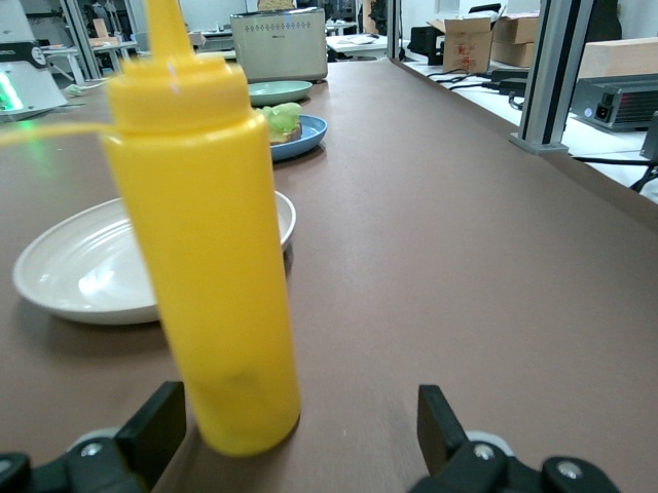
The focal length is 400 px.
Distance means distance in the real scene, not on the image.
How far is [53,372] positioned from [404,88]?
3.026ft

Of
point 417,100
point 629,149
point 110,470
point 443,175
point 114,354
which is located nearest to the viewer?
point 110,470

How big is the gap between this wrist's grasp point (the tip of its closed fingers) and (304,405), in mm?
29

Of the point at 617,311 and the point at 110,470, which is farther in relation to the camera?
the point at 617,311

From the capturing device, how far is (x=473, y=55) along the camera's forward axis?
114.3cm

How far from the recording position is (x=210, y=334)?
12.9cm

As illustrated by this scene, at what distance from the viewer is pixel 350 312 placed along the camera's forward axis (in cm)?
24.6

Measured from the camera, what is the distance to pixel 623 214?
0.338 meters

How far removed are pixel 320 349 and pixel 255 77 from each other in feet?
3.375

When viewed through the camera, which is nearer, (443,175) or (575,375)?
(575,375)

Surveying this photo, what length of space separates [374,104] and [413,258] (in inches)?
23.03

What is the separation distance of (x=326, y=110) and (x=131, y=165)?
2.357 feet

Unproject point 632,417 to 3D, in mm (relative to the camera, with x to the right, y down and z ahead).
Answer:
(132, 75, 173)

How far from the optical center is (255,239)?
0.398 feet

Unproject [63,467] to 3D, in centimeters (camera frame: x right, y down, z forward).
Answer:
(-6.8, 5.5, 10.0)

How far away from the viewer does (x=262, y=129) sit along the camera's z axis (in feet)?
0.377

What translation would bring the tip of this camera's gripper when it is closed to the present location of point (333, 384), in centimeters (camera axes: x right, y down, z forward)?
(1.2, 0.8, 3.5)

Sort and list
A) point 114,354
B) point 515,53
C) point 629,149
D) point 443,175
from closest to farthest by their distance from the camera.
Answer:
point 114,354 → point 443,175 → point 629,149 → point 515,53

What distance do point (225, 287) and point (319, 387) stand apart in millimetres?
98

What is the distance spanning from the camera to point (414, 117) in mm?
683

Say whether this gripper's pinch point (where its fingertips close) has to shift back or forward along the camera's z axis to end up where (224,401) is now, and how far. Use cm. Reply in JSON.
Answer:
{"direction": "back", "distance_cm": 1.9}

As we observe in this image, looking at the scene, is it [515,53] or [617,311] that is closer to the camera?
[617,311]

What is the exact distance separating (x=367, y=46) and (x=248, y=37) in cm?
166.3

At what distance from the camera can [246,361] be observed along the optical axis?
0.452 ft

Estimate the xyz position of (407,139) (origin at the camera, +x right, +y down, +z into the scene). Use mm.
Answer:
(109, -157, 572)

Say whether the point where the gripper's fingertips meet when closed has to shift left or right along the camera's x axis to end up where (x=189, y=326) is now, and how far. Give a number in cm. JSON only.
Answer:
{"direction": "left", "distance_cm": 3.5}

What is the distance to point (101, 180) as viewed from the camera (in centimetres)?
49.4
